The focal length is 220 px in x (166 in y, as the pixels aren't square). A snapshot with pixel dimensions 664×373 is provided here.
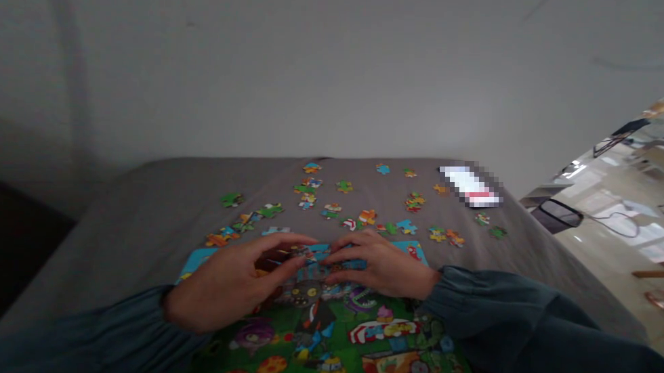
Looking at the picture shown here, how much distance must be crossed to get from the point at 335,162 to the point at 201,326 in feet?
1.25

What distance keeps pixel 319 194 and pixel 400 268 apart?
223 millimetres

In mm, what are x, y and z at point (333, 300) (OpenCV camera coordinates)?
(2, 177, 241)

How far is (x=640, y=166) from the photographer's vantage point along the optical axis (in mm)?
2497

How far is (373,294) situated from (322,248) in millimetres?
105

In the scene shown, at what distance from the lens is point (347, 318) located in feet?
0.73

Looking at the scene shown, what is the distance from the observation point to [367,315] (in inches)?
8.89

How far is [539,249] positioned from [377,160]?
1.269 ft

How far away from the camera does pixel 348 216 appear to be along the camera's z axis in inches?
13.86

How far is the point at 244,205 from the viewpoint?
0.36 metres

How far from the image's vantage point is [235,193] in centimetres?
37.9

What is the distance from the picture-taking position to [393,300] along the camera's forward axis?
0.24 metres

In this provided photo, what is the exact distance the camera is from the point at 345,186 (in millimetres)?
413

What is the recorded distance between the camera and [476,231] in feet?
1.08

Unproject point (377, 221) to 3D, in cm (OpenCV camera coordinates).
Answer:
(7.6, 7.6, 34.6)

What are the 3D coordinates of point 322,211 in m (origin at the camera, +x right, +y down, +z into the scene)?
(-0.013, 0.055, 0.360)

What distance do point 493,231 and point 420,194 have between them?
158mm
